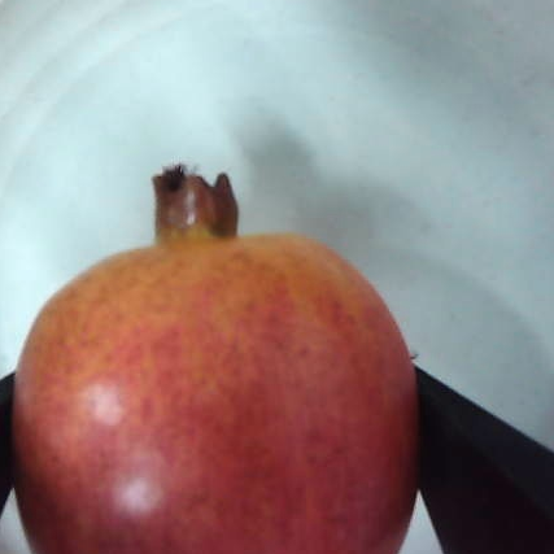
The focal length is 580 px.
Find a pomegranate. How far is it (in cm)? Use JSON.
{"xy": [216, 384], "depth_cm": 8.4}
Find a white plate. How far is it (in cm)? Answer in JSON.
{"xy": [400, 99], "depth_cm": 14.3}
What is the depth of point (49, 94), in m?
0.160
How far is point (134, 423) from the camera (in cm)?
8.3
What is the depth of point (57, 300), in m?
0.104
